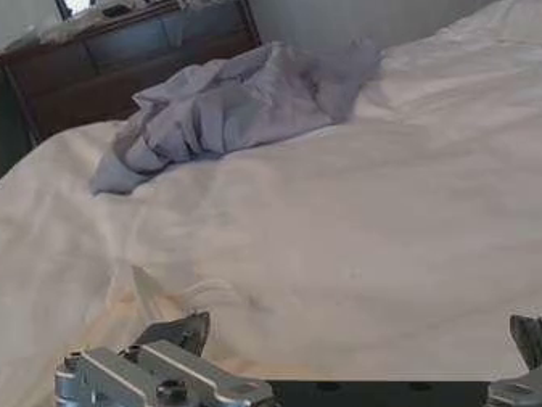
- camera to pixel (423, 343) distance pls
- 37.9 centimeters
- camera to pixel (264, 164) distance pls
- 81.5 centimeters
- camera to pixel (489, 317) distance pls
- 38.0 centimeters
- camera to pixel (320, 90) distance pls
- 104.1 centimeters
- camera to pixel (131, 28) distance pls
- 279.6 centimeters
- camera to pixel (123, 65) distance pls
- 284.9 centimeters
